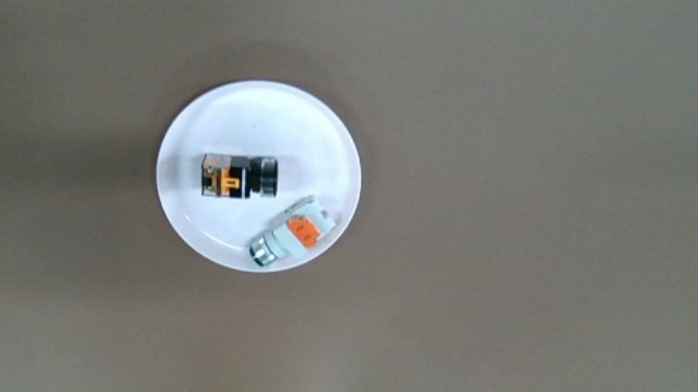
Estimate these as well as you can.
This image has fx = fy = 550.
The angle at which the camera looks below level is 66°.
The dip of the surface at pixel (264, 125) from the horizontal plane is 3°.
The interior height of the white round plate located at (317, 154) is 1.3 cm.
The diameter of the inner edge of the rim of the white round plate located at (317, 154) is 16.7 cm.
